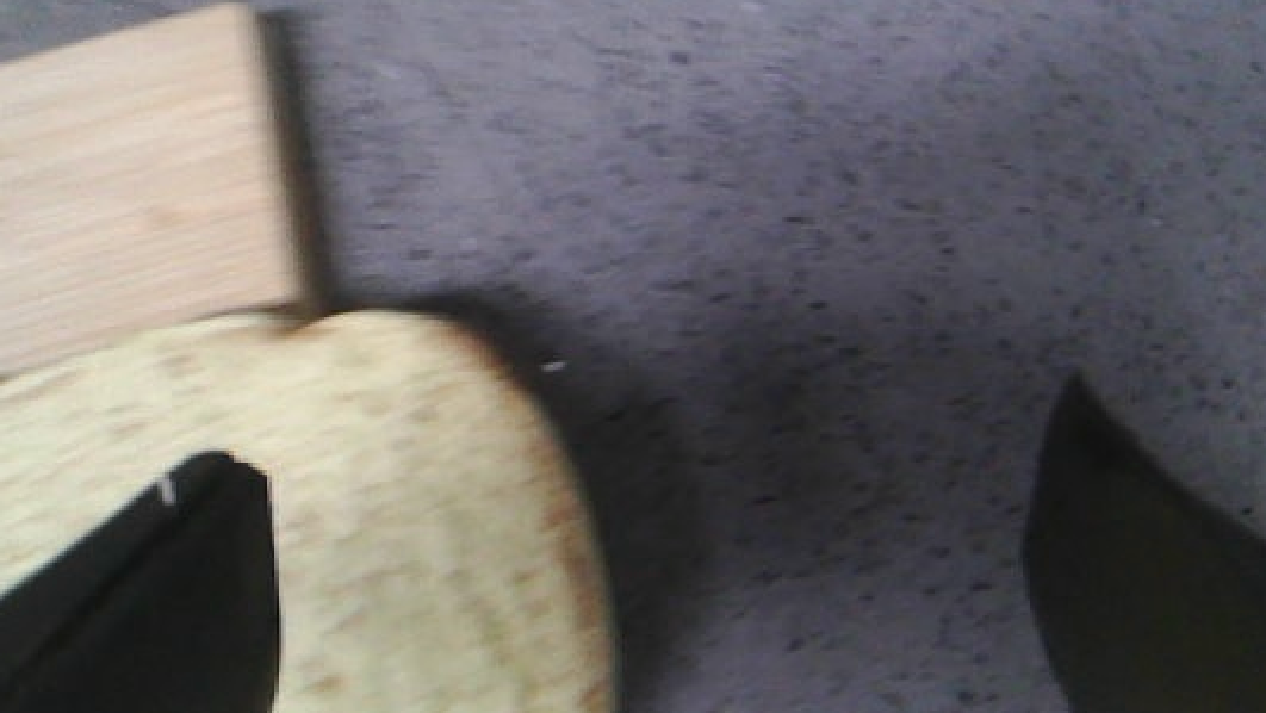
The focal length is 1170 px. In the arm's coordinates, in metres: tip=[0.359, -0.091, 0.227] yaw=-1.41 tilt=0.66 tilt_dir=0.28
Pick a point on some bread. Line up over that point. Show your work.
Bread: at (447, 673)
Going straight down, the gripper lands at: (704, 543)
Gap right in the image: about -0.042 m
Gap up in the image: about -0.021 m
Image right, in the arm's axes = (cos(yaw), sin(yaw)) = (cos(-1.41), sin(-1.41)) = (0.160, -0.987)
Image up, in the arm's axes = (-sin(yaw), cos(yaw)) = (0.987, 0.160)
Move = gap right * image right + gap up * image up = -0.042 * (0.160, -0.987) + (-0.021) * (0.987, 0.160) = (-0.027, 0.038) m
Target = tip + move = (0.359, -0.091) + (-0.027, 0.038) = (0.332, -0.053) m
Length of the move = sqrt((-0.027)^2 + 0.038^2) = 0.047 m
Lined up to begin with (within 0.02 m)? 0.047 >= 0.02, so no
